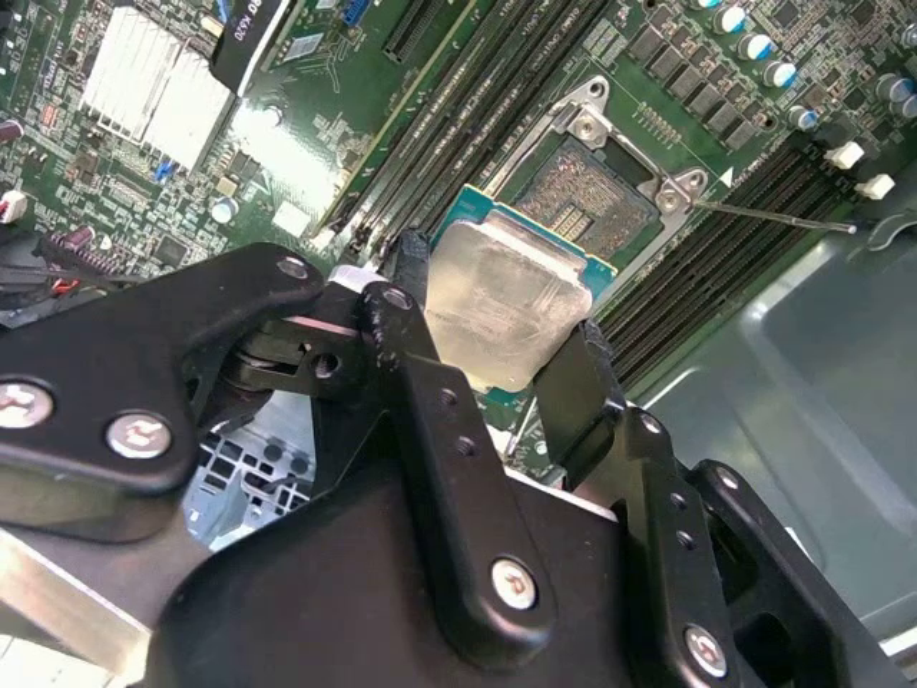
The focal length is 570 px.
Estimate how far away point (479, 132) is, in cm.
21.9
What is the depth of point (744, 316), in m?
0.259
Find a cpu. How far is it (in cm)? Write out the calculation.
Pixel: (507, 294)
Endpoints: (429, 262), (565, 339)
Apparent size = sqrt((565 - 429)^2 + (339 - 262)^2) = 156 px
True size: about 4.1 cm
Distance from the camera = focal length * true size / apparent size = 570 * 4.1 / 156 = 15.0 cm
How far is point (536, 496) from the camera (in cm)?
8.7
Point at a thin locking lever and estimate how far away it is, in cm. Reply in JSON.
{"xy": [774, 218], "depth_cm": 23.3}
